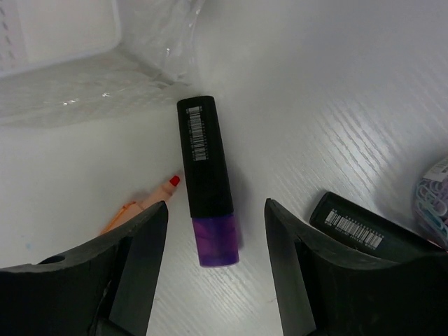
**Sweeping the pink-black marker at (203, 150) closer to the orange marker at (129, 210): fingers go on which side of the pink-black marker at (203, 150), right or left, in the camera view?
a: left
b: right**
b

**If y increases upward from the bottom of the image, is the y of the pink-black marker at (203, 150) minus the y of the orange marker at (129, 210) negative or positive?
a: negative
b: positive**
b

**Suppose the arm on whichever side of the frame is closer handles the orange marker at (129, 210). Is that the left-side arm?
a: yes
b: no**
a

